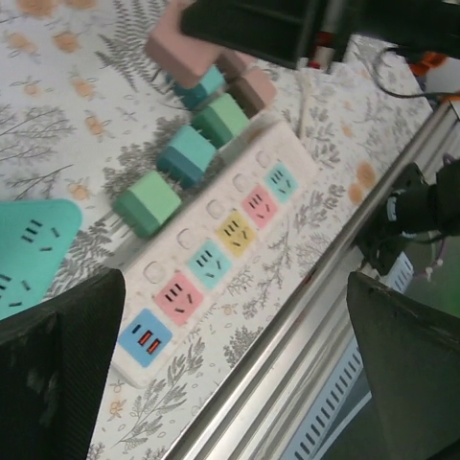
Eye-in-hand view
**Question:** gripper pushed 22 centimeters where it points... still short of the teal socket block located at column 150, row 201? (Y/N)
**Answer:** N

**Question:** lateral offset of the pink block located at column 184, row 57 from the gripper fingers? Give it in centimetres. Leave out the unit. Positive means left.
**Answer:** +3.3

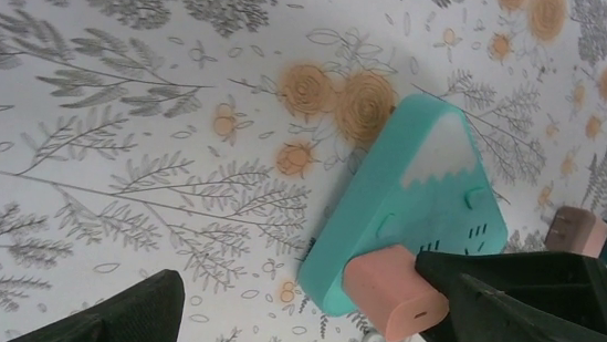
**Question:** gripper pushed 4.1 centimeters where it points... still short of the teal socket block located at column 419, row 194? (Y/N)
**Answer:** Y

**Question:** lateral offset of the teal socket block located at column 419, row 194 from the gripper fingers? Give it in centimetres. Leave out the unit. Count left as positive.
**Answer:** -5.9

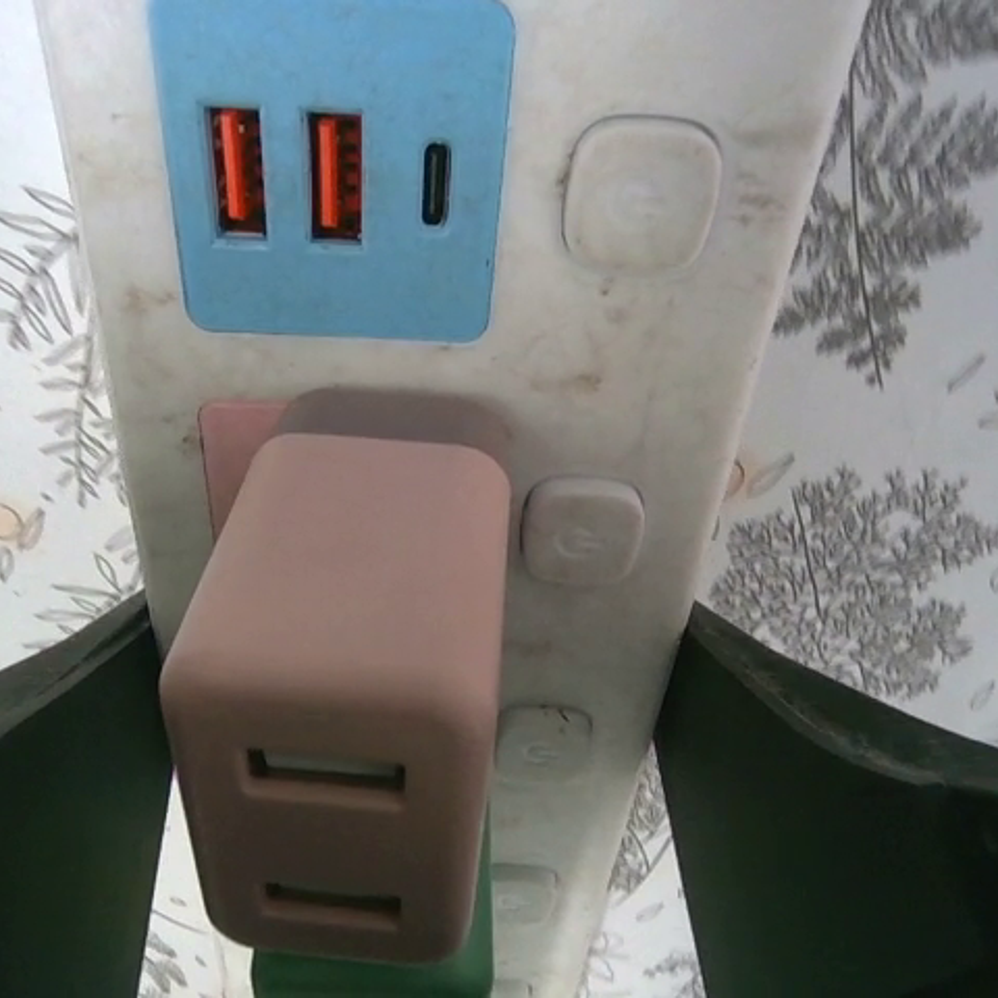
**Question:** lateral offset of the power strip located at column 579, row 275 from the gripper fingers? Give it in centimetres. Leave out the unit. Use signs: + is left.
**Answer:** -1.7

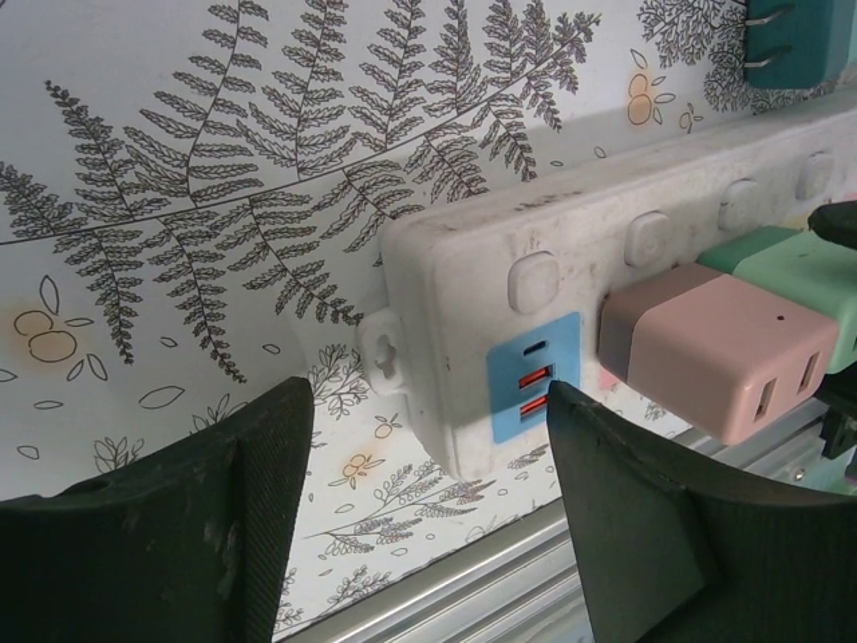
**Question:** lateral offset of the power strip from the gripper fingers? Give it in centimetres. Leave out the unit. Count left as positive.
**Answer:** -1.4

